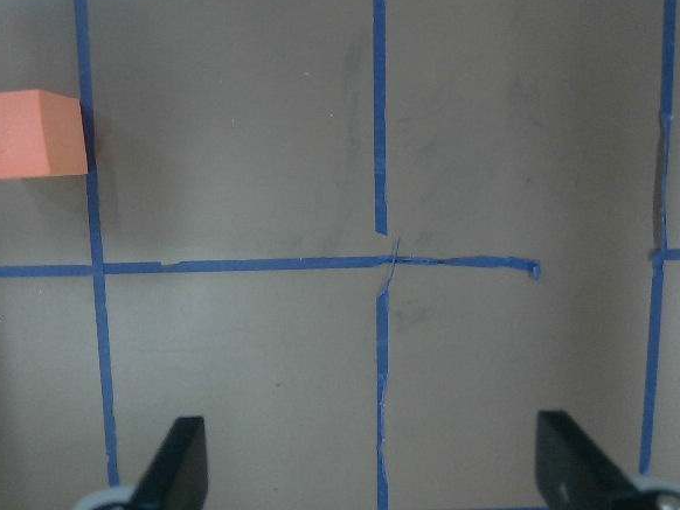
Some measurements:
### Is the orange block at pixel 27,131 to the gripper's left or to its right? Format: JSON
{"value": "left"}

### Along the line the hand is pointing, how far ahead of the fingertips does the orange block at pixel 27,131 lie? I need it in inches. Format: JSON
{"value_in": 9.6}

